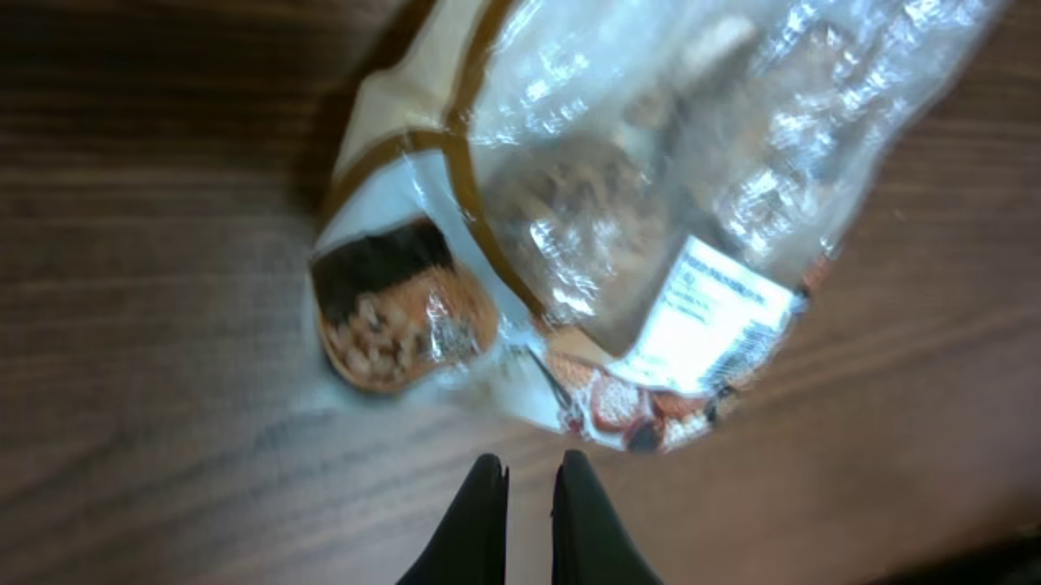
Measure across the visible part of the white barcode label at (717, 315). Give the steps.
True span: about 3.8 cm
Opposite edges: (672, 389), (747, 268)
Span in the image = sqrt((747 - 672)^2 + (389 - 268)^2) = 142 px
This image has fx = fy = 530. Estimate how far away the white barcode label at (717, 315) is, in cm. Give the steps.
Distance from the camera = focal length * true span / span in the image = 530 * 3.8 / 142 = 14.2 cm
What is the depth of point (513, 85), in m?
0.097
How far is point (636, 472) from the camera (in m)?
0.201
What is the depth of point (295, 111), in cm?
10.7
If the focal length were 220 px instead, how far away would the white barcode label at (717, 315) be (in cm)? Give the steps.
Distance from the camera = focal length * true span / span in the image = 220 * 3.8 / 142 = 5.9 cm
